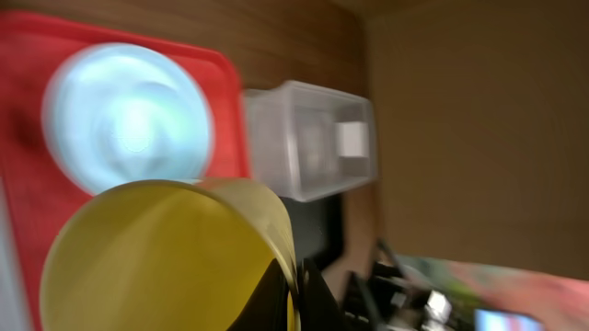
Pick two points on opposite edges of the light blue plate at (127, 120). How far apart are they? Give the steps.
Physical size ≈ 18.1 cm
Edges: (43, 127), (207, 103)
Size in pixels = sqrt((207 - 43)^2 + (127 - 103)^2) = 166 px
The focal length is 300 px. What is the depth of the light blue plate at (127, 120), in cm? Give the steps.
Depth = focal length * physical size / size in pixels = 300 * 18.1 / 166 = 32.7 cm
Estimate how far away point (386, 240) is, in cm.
98.6
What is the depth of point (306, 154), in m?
0.633
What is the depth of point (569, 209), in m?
0.707
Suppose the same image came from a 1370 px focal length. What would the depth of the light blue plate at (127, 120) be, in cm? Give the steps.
Depth = focal length * physical size / size in pixels = 1370 * 18.1 / 166 = 149.4 cm
